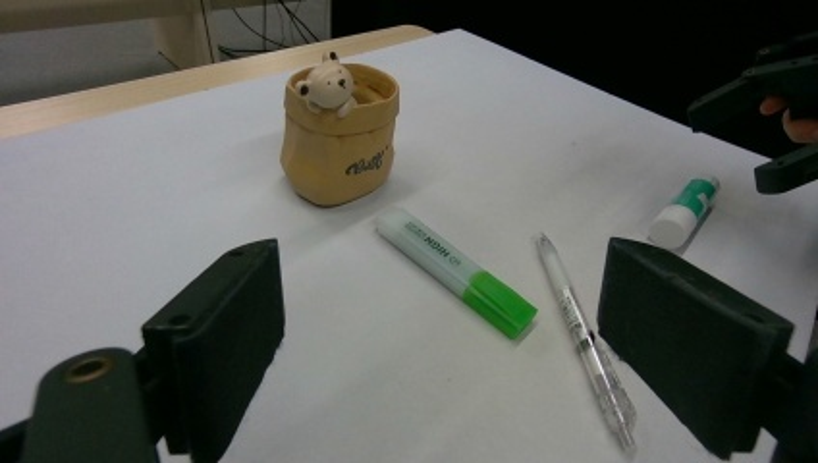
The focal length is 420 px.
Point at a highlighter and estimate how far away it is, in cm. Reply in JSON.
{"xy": [492, 299], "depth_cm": 24.8}
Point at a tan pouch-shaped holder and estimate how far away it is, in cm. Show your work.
Location: (336, 149)
Opposite edges: (286, 131), (392, 138)
Apparent span = √((392 − 286)² + (138 − 131)²) = 106 px
Physical span ≈ 7.3 cm
Distance = focal length × physical span ÷ apparent span = 420 × 7.3 ÷ 106 = 28.9 cm
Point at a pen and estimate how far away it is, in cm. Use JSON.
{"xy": [614, 402], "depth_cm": 21.7}
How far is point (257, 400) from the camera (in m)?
0.20
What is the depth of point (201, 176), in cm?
31.5
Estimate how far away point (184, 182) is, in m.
0.31
